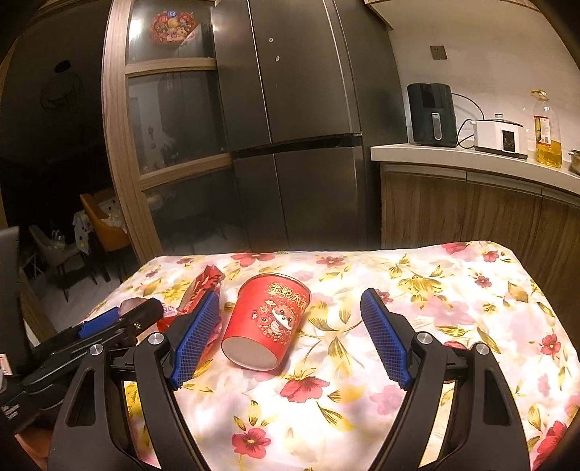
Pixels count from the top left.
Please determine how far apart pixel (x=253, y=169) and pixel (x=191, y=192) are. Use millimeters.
349 mm
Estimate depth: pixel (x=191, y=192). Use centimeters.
105.9 cm
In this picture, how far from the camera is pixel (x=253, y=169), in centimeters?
99.3 cm
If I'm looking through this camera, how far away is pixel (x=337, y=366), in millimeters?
171 mm
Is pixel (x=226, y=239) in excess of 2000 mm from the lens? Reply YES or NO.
NO
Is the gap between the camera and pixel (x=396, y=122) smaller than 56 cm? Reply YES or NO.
NO
